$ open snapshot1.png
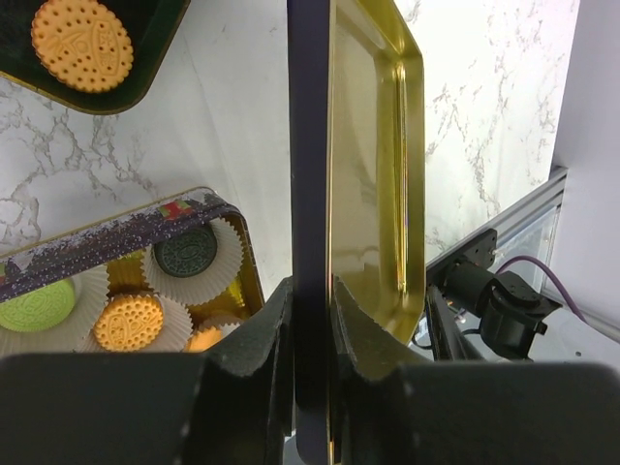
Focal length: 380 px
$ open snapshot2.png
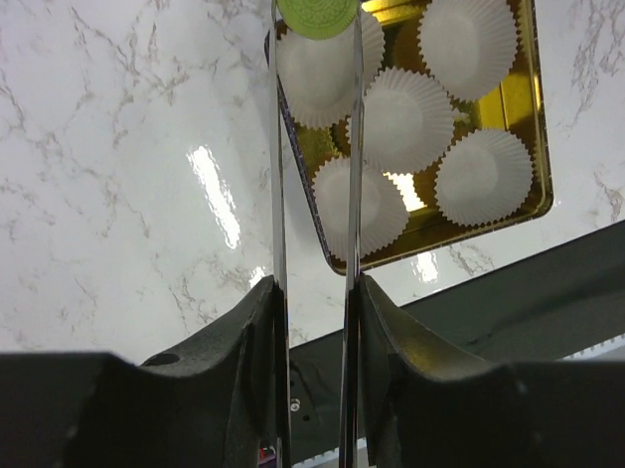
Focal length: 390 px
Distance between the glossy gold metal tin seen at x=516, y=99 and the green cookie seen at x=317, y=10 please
Roughly 7.2 inches in a straight line.
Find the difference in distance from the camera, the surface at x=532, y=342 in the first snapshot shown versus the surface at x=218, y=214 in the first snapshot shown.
Around 6.8 inches, I think.
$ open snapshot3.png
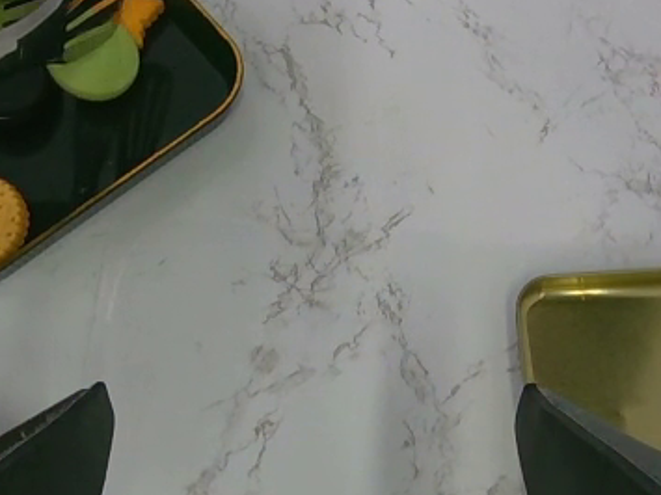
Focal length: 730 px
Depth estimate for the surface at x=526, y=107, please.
Depth: 14.3 inches.
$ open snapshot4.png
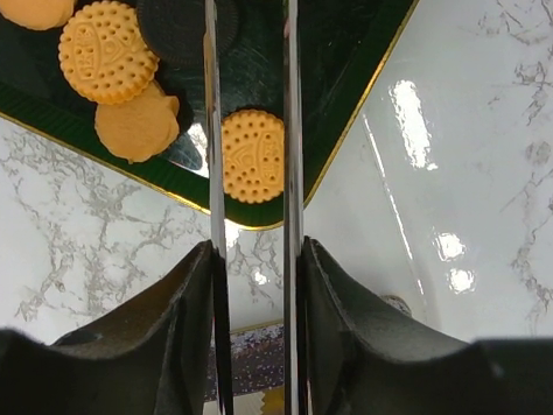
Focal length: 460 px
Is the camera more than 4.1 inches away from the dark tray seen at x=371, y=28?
Yes.
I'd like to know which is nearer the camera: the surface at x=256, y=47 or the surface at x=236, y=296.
The nearer one is the surface at x=256, y=47.
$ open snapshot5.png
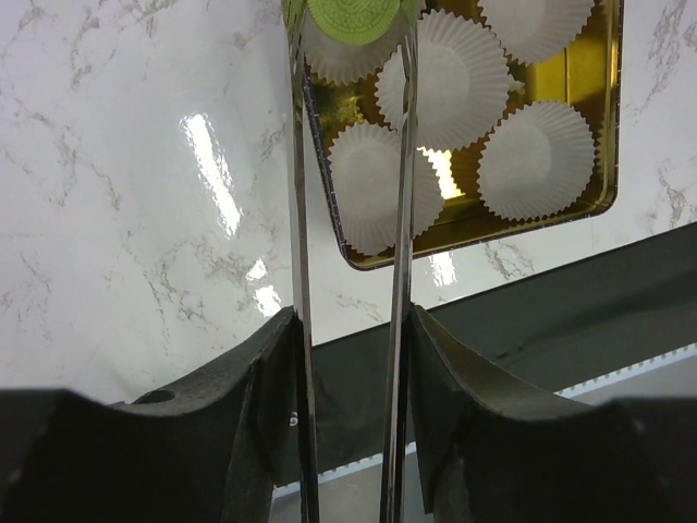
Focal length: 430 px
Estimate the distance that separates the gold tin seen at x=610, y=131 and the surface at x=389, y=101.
approx 5.2 inches
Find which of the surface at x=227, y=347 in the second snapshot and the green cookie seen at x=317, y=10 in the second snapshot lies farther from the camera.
Farther: the green cookie seen at x=317, y=10 in the second snapshot
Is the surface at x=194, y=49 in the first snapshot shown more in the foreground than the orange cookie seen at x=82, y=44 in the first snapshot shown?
No.
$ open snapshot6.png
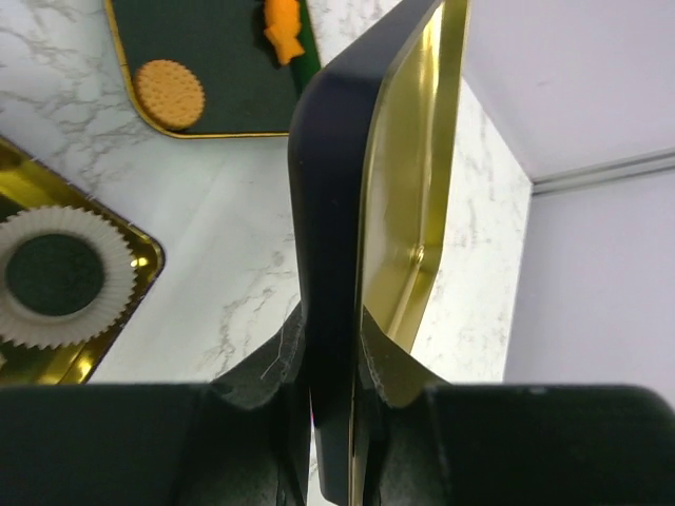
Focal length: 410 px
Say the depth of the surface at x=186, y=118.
Its depth is about 11.5 inches.
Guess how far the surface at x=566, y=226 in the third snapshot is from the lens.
Roughly 13.3 inches.
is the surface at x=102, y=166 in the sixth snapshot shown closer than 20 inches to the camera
Yes.
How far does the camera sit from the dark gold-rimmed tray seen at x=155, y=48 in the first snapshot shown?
Around 8.8 inches.
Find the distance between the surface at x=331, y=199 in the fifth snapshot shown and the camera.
Maybe 9.3 inches.
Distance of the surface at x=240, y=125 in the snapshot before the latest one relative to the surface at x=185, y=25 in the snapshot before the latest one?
I get 2.4 inches.
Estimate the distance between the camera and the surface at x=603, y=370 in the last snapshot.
The surface at x=603, y=370 in the last snapshot sits about 22.5 inches away.
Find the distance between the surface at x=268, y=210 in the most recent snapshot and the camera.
About 13.9 inches from the camera.
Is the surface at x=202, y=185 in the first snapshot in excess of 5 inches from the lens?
Yes.
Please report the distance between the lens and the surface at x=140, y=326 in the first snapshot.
Looks like 11.3 inches.
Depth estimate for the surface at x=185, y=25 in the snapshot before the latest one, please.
9.3 inches, roughly.
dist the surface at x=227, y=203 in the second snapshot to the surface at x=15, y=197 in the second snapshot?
6.1 inches or so.
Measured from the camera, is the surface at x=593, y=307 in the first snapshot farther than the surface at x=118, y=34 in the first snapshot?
Yes.
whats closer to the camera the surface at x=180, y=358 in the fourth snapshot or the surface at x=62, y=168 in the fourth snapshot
the surface at x=180, y=358 in the fourth snapshot
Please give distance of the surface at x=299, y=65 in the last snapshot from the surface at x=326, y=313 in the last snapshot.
Just about 13.7 inches.
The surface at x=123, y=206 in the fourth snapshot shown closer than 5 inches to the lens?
No.
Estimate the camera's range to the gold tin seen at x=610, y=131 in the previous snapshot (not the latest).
The gold tin seen at x=610, y=131 in the previous snapshot (not the latest) sits about 9.7 inches away.
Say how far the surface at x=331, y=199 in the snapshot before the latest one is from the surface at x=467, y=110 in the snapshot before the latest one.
Roughly 3.7 inches.
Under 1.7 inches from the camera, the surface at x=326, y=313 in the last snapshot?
No.
